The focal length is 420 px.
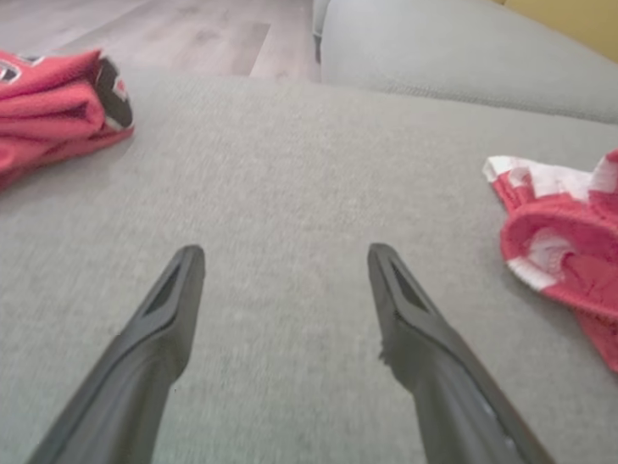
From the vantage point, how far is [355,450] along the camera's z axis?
0.454ft

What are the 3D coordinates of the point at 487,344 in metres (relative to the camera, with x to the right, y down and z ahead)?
(0.073, 0.046, 0.174)

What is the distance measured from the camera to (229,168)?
0.803 feet

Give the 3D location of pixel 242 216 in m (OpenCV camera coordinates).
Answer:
(-0.034, -0.008, 0.212)

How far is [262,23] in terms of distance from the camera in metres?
2.18

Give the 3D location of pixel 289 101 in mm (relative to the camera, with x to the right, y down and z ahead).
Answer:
(-16, -109, 344)

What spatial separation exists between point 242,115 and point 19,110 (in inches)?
5.90

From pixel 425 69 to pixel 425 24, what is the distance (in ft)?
0.78

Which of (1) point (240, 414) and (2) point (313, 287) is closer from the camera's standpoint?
(1) point (240, 414)

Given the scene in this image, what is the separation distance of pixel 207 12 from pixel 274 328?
2.48m

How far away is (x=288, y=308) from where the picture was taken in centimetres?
17.4

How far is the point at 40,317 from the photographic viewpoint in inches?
6.10

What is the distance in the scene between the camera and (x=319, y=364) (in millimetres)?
158

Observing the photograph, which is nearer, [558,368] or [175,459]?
[175,459]

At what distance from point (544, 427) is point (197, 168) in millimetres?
205

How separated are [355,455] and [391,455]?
0.040 ft

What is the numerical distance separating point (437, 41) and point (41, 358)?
732mm

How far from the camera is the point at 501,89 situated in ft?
1.96

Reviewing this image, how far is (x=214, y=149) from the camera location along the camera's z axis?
0.26m

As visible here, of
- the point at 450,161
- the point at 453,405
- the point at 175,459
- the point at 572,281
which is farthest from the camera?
the point at 450,161

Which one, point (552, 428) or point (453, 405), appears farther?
point (552, 428)

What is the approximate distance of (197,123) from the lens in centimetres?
28.8

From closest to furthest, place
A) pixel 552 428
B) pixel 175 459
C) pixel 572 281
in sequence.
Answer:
1. pixel 175 459
2. pixel 552 428
3. pixel 572 281
